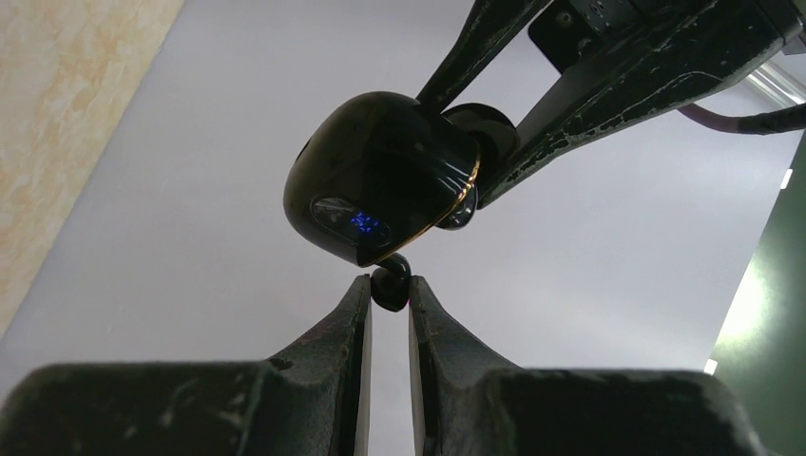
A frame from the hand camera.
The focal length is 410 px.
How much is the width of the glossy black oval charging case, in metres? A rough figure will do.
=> 0.04
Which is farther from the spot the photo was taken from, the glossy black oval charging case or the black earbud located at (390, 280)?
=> black earbud
